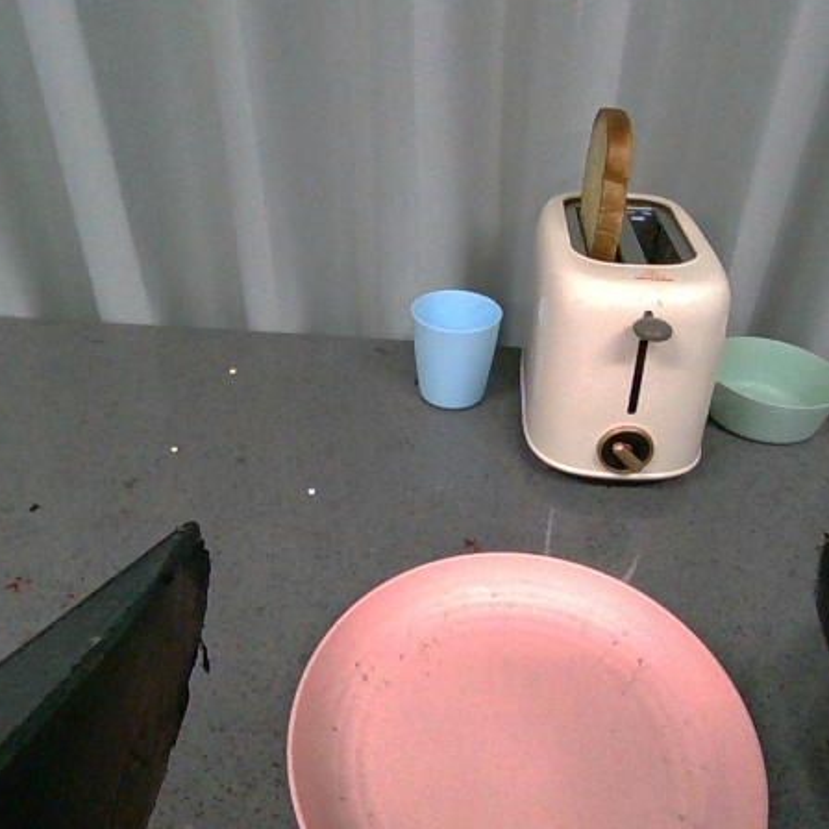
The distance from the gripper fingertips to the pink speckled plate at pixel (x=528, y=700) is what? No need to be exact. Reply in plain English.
Something like 13 inches.
